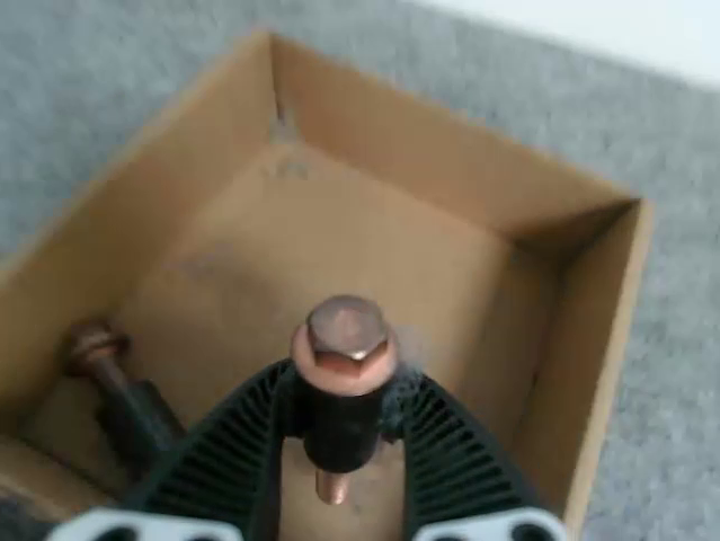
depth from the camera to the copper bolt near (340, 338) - 9.1cm.
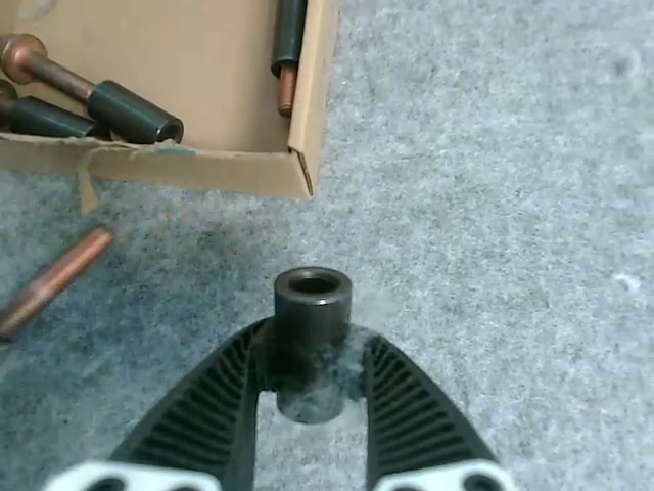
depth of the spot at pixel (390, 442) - 8.7cm.
